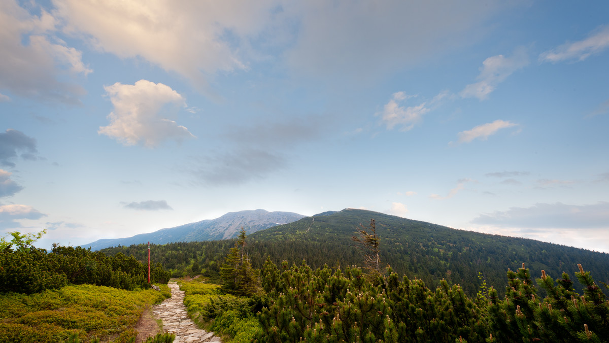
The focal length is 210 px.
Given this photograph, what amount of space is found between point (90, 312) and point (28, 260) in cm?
544

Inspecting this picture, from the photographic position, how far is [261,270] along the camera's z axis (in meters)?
17.1

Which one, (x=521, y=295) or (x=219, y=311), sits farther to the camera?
(x=219, y=311)

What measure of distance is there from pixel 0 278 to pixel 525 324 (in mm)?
21841

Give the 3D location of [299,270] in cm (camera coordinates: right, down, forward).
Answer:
(-32, 598, 1263)

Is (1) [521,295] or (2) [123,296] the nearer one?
(1) [521,295]

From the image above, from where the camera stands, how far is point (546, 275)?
466cm

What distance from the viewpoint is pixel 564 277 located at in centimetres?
497

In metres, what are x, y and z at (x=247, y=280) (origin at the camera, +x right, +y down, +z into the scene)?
(-6.78, 12.93, 24.75)

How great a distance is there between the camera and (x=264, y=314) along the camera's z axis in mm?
7230

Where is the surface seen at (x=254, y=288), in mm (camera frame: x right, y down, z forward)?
(-5656, 13103, 23344)

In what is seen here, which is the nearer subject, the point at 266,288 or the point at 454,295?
the point at 454,295

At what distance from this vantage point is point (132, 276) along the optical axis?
2234 centimetres

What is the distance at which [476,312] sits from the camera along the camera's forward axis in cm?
731

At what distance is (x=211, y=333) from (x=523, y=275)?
14.4 metres

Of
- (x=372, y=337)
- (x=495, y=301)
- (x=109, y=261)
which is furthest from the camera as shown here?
(x=109, y=261)

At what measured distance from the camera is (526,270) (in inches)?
235

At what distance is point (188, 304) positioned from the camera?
62.6 ft

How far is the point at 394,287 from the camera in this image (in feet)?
31.0

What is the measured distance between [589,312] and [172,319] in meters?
20.2

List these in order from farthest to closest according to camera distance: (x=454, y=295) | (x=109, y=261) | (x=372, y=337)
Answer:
(x=109, y=261), (x=454, y=295), (x=372, y=337)

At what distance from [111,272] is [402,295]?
25064mm

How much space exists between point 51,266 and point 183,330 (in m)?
11.2
